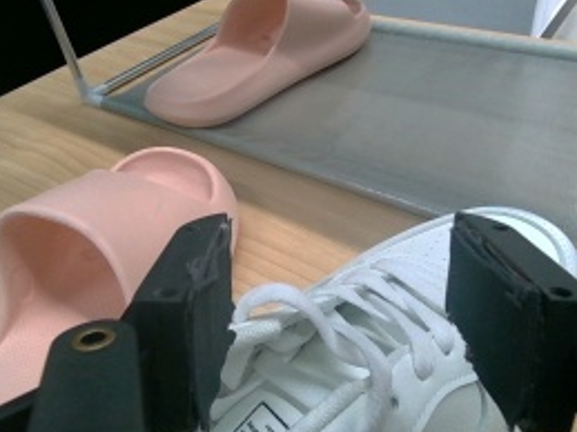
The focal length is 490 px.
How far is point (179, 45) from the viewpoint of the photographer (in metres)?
0.557

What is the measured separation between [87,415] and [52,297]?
257 mm

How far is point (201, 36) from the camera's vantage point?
572 mm

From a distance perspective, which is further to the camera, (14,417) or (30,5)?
(30,5)

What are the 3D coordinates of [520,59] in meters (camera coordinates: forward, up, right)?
(0.438, 0.144, 0.212)

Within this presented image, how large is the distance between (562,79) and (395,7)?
1.594 m

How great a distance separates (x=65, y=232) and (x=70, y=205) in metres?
0.055

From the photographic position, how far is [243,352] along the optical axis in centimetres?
15.7

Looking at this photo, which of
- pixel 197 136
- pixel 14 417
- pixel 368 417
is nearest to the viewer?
pixel 14 417

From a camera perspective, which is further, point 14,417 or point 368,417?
point 368,417

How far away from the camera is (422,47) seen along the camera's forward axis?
0.479 meters

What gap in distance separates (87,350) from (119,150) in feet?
1.230

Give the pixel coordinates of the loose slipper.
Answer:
(90, 250)

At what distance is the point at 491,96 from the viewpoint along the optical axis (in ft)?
1.301

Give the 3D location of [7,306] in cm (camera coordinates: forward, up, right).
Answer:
(26.0, -4.8, -15.0)

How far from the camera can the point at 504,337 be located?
7.9 centimetres

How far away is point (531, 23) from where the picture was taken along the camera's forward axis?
1.597 metres

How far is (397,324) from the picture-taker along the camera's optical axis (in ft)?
0.507

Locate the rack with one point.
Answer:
(497, 99)
